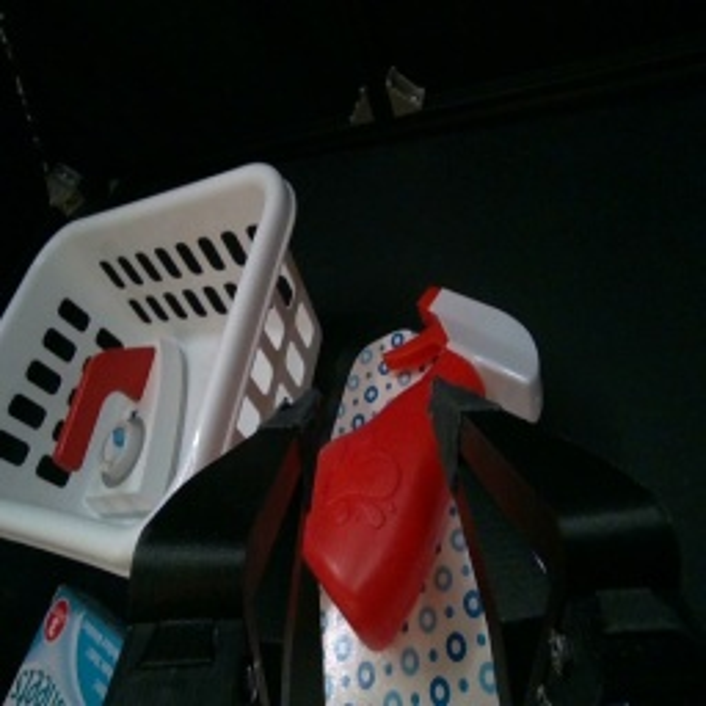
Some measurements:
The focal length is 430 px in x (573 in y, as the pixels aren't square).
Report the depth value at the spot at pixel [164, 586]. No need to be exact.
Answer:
I'd estimate 7 centimetres.
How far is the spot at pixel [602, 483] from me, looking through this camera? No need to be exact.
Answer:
I'd estimate 8 centimetres.
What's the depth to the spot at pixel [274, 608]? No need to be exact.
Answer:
About 10 centimetres from the camera.
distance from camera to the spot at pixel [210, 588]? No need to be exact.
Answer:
I'd estimate 7 centimetres.
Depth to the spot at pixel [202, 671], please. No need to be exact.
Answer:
Estimated at 7 centimetres.
